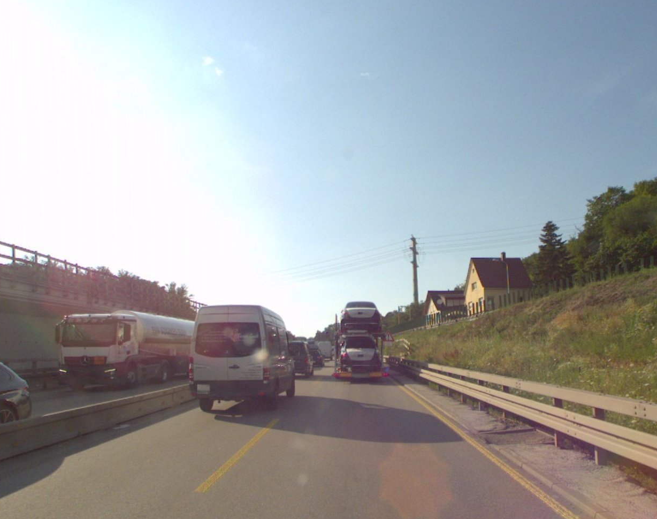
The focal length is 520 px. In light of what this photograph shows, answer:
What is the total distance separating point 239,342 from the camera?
460 inches

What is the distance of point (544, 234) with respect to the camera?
74.4 m

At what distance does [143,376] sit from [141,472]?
1663cm

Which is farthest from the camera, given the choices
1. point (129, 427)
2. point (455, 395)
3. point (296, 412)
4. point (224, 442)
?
point (455, 395)

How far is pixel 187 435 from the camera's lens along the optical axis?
30.1ft

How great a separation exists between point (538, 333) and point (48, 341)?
2770cm

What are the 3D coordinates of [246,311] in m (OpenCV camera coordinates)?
(-1.87, 1.22, 11.95)

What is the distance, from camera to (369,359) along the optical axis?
2260 cm

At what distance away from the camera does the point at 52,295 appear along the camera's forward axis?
2731cm

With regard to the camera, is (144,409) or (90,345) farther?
(90,345)

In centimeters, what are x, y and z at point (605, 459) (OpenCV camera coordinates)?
(359, 255, 629)

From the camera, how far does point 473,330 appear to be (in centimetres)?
4306

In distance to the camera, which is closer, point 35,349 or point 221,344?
point 221,344

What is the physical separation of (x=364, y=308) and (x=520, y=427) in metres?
14.1

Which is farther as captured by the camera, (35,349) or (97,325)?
(35,349)

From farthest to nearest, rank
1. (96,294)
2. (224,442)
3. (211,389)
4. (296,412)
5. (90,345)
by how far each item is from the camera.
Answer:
(96,294) > (90,345) > (296,412) > (211,389) > (224,442)

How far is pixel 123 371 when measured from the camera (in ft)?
66.8

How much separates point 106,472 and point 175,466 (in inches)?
32.6

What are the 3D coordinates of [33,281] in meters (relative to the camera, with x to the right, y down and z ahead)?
(-14.23, 1.16, 25.67)

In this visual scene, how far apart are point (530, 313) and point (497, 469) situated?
32694 mm

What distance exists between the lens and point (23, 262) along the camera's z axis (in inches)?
989

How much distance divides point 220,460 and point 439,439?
3.66m

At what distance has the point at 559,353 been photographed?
75.0 ft
